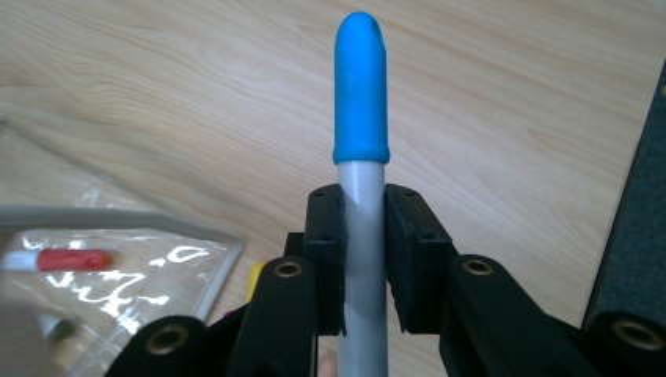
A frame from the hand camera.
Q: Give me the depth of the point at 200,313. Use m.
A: 0.237 m.
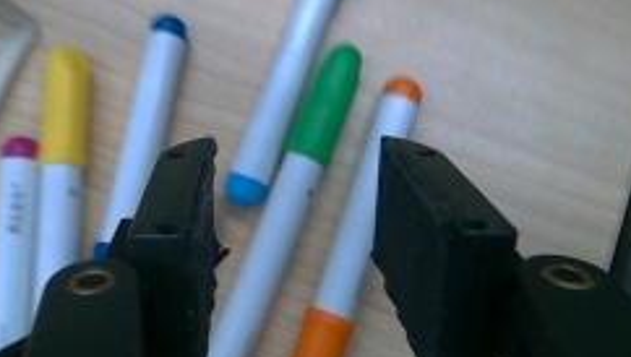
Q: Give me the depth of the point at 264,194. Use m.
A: 0.203 m.
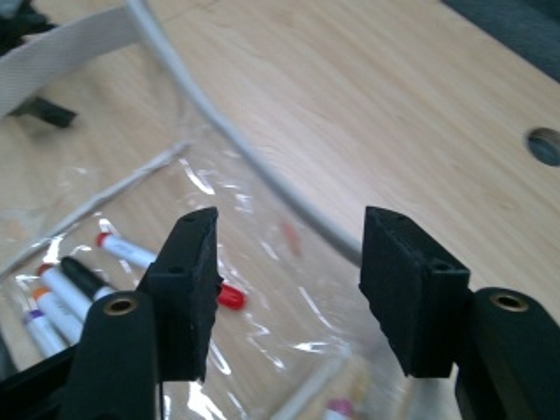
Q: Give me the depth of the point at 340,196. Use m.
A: 0.363 m.
